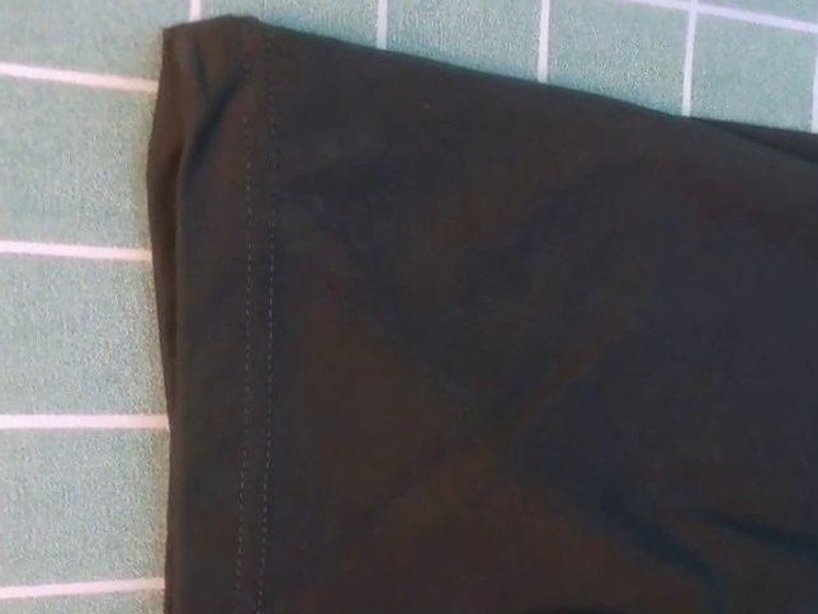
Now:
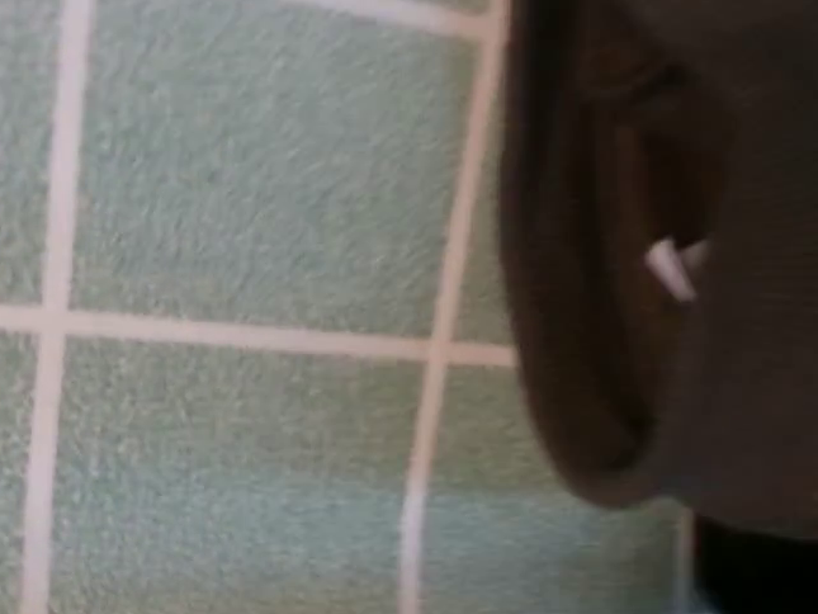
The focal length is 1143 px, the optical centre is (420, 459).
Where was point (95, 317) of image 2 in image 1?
out of view
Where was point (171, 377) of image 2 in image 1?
out of view
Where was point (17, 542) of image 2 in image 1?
out of view
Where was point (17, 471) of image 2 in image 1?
out of view
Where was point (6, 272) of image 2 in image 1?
out of view
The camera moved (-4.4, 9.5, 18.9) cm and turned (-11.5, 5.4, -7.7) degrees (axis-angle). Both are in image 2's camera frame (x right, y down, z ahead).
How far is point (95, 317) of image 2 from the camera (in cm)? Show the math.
Match in image 1: out of view, so can't triangulate
Depth ~ 13.6 cm
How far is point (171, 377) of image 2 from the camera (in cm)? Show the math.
Match in image 1: out of view, so can't triangulate
Depth ~ 14.2 cm
